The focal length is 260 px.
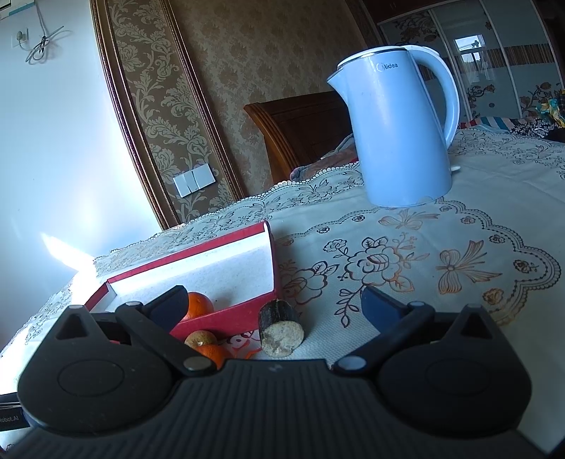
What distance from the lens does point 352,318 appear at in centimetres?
19.3

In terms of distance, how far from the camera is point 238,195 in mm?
1200

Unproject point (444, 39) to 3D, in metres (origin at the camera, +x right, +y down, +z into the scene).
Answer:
(2.113, -2.291, 2.132)

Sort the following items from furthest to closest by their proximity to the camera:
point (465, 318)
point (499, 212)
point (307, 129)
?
point (307, 129) → point (499, 212) → point (465, 318)

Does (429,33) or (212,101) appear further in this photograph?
(429,33)

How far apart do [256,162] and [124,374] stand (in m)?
1.319

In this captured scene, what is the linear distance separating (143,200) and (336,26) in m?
2.244

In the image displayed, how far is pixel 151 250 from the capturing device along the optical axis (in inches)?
23.96

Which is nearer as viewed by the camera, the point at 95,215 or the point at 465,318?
the point at 465,318

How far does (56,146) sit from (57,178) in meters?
0.127

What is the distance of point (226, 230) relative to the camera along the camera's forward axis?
53.4 cm

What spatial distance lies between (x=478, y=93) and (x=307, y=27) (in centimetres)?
235.7

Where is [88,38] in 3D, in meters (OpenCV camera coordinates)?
(-0.808, -0.808, 0.711)

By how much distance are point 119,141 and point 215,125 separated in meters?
0.438

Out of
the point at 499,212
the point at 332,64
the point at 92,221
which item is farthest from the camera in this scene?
the point at 332,64

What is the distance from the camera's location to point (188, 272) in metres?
0.390

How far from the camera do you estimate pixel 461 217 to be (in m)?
0.250

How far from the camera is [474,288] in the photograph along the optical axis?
157 millimetres

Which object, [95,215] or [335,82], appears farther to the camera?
[95,215]

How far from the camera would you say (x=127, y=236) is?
3.038 ft

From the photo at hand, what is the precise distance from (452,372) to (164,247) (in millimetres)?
631

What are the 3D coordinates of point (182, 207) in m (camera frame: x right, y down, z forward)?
(-0.370, -0.066, 1.022)

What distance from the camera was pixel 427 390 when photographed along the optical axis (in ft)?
0.137
